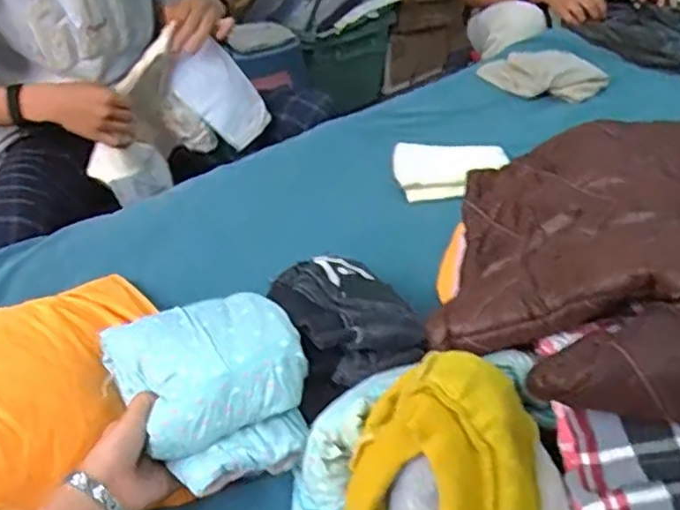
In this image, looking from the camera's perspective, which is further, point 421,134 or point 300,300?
point 421,134

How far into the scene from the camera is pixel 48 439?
53.0 cm

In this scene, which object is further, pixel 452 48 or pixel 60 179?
pixel 452 48

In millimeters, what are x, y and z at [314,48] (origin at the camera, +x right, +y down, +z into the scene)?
(-81, -637, 2063)

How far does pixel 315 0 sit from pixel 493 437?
190.6 cm

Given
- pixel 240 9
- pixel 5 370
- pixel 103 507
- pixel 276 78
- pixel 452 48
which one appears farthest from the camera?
pixel 452 48

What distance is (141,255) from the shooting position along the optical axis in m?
0.919

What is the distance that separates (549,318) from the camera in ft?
1.650

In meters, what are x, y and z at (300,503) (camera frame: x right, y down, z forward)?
(-0.033, 0.205, 0.540)

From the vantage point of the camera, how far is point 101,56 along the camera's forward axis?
3.971 ft

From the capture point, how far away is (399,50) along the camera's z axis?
2.443 metres

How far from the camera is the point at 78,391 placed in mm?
558

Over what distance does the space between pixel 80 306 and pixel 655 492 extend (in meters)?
0.567

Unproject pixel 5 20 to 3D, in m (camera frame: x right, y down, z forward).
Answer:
(-0.614, -0.430, 1.188)

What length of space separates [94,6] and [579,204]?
932 mm

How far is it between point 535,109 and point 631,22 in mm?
489

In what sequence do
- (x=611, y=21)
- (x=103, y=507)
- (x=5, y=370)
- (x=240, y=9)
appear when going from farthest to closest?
(x=240, y=9) > (x=611, y=21) > (x=5, y=370) > (x=103, y=507)

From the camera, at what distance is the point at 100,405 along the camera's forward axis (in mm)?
580

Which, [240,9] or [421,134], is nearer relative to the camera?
[421,134]

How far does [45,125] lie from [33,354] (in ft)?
1.911

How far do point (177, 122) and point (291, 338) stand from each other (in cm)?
73.0

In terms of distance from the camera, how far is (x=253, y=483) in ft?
1.900

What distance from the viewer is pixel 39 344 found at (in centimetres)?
58.3
